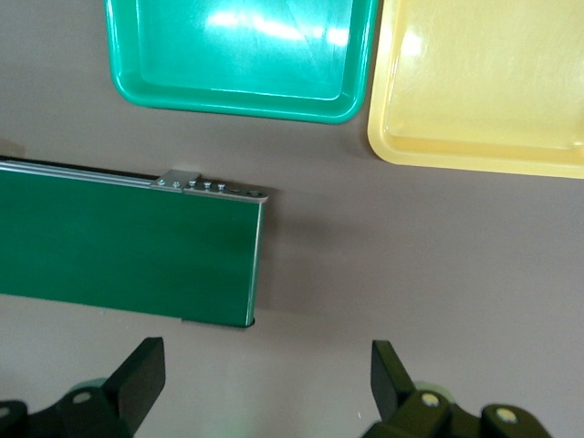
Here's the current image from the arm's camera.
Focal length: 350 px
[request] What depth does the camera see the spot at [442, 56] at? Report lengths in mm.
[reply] 347 mm
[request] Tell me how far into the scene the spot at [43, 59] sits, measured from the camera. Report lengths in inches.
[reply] 14.5 in
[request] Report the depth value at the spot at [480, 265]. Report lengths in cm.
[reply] 43.5 cm
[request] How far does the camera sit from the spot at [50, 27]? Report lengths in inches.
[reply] 14.1 in
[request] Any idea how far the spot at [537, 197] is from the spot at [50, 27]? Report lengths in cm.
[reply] 55.6 cm
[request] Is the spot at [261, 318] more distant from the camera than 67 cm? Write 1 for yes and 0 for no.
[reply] 0
